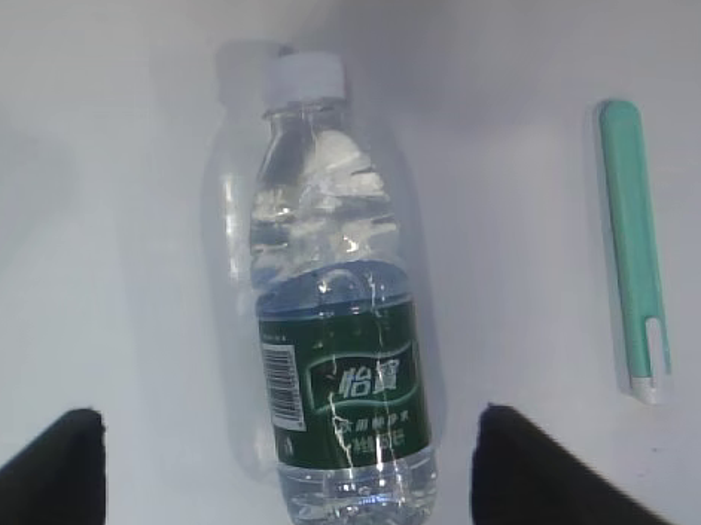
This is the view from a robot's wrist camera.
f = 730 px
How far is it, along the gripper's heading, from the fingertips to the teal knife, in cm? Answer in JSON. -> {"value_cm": 19.4}
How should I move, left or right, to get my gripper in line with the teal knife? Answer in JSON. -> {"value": "right"}
